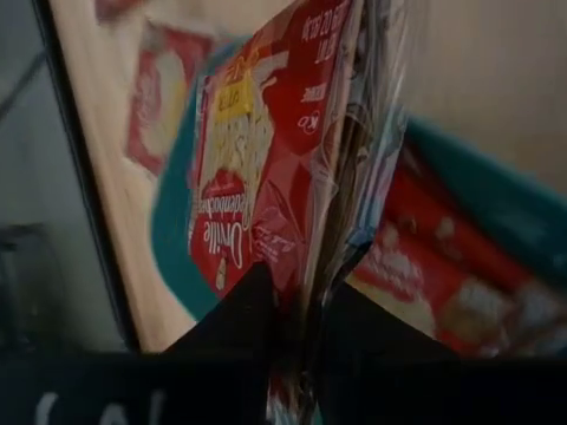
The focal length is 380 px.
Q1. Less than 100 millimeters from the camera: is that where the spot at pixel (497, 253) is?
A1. No.

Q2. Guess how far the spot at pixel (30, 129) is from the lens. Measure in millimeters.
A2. The depth of the spot at pixel (30, 129) is 2087 millimeters.

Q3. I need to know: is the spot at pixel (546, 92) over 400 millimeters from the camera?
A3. No.

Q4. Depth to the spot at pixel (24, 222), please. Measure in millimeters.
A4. Looking through the camera, the spot at pixel (24, 222) is about 2236 millimeters away.

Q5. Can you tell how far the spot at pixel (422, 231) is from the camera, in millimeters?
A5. The range from the camera to the spot at pixel (422, 231) is 247 millimeters.

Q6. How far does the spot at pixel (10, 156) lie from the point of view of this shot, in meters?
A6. From the viewpoint of this photo, the spot at pixel (10, 156) is 2.267 meters away.

